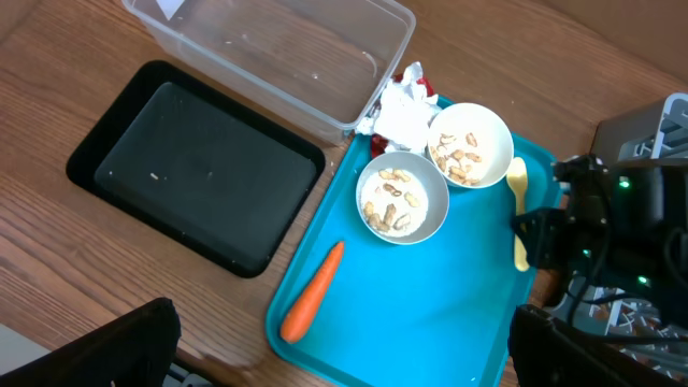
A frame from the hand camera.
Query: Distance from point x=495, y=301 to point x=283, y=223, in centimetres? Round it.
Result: That's roughly 31 centimeters.
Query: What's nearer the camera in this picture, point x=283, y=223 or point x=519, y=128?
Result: Point x=283, y=223 is in front.
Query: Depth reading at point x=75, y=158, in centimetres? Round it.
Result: Roughly 43 centimeters from the viewpoint.
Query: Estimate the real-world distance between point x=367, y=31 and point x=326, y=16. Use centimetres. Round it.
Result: roughly 7 centimeters
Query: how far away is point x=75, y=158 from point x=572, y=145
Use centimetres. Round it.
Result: Around 70 centimeters.
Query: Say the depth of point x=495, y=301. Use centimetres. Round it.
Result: Maybe 47 centimeters.
